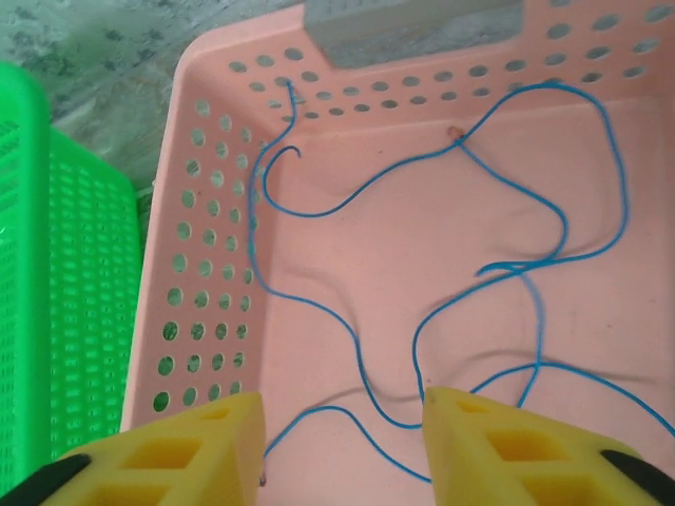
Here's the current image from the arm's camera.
<question>Tell me the distance from the viewpoint to the pink basket seen at (201, 211). In centimeters, please. Round it.</question>
<answer>19 centimeters.</answer>
<question>distance from camera to the spot at (169, 171)? In centimeters, please. Round it.</question>
<answer>18 centimeters.</answer>
<question>Identify whichever of the spot at (175, 466) and the spot at (220, 53) lies farther from the camera.</question>
<answer>The spot at (220, 53).</answer>
<question>Find the real distance, not the image one, between the spot at (175, 466) and the pink basket seen at (201, 211). In centimeters, please. Round it.</question>
<answer>14 centimeters.</answer>
<question>Estimate the real-world distance between the spot at (413, 429) and the spot at (169, 171). In centimeters, please. Round it.</question>
<answer>16 centimeters.</answer>
<question>Tell me the distance from the viewpoint to the spot at (413, 429). In centimeters, please. Round it.</question>
<answer>19 centimeters.</answer>
<question>how far away is the spot at (576, 396) from the camera in this shot
In centimeters, please. Round it.</question>
<answer>17 centimeters.</answer>
